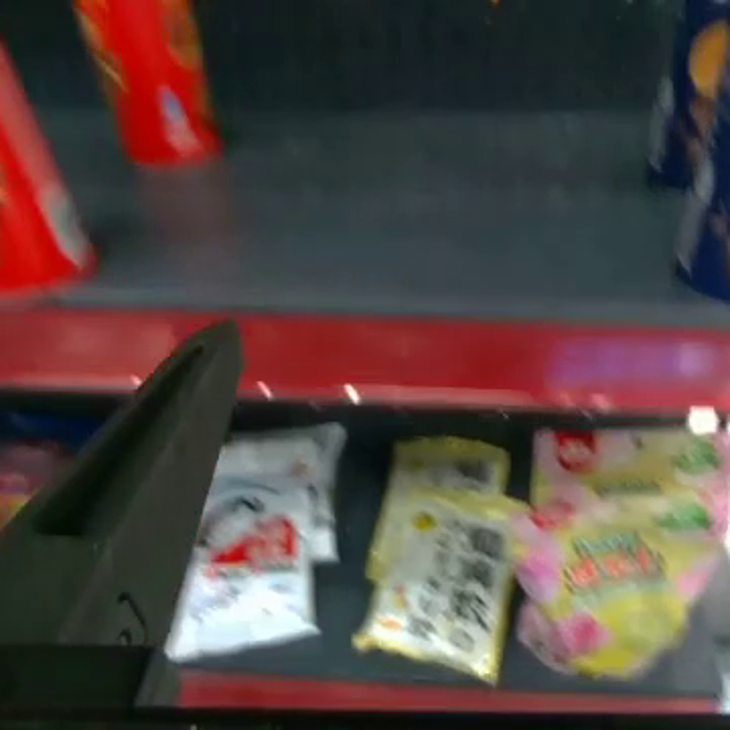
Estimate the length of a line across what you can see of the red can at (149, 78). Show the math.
Real size: about 6.5 cm
Opposite edges: (104, 87), (201, 68)
Size in the image = sqrt((201 - 104)^2 + (87 - 68)^2) = 99 px
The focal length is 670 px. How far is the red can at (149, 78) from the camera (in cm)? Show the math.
Distance = focal length * real size / size in the image = 670 * 6.5 / 99 = 44.0 cm
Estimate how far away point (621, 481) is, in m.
0.54
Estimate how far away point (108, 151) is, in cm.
49.5
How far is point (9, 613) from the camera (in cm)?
6.7
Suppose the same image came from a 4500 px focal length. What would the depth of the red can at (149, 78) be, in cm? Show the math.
Distance = focal length * real size / size in the image = 4500 * 6.5 / 99 = 295.5 cm
